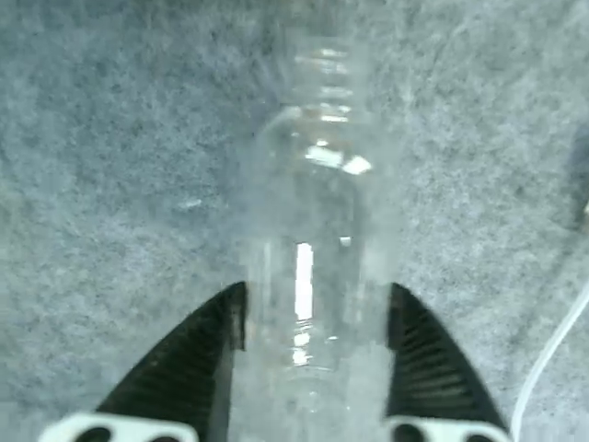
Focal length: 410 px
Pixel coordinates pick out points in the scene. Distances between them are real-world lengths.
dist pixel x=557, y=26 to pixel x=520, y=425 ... 0.139 metres
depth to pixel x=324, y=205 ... 0.122 metres
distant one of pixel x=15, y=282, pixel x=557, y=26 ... pixel x=15, y=282
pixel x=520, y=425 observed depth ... 0.158 metres
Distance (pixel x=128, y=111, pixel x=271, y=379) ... 0.097 metres
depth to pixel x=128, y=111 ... 0.124 metres
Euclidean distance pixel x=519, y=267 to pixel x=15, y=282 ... 0.169 metres
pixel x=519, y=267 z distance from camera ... 0.136 metres
